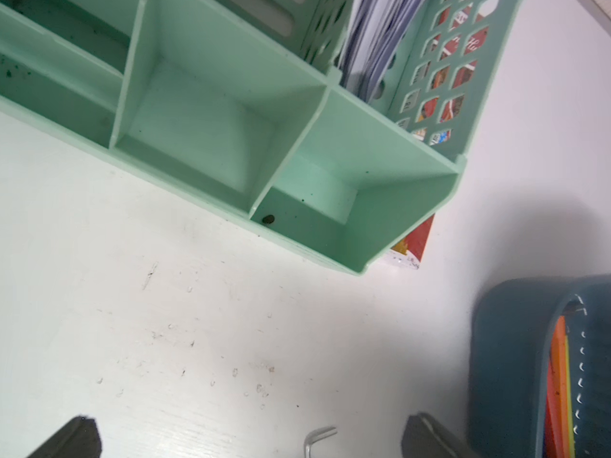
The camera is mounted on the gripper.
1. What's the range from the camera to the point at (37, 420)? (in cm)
16.9 centimeters
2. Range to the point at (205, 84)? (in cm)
18.4 centimeters
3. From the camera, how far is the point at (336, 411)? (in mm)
258 millimeters
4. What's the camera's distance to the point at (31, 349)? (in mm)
168 millimeters
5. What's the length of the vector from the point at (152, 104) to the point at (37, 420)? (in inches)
7.6 inches
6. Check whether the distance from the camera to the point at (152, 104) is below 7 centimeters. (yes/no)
No
